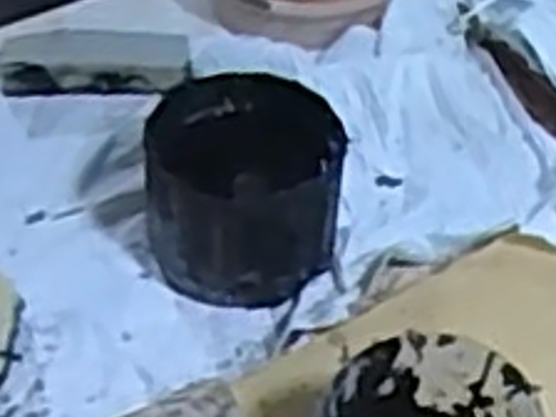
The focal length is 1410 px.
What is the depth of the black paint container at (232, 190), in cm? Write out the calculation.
Edges: (244, 72), (244, 309)
Real span ≈ 10.8 cm
Span in the image = 309 - 72 = 237 px
Depth = focal length · real span / span in the image = 1410 · 10.8 / 237 = 64.3 cm
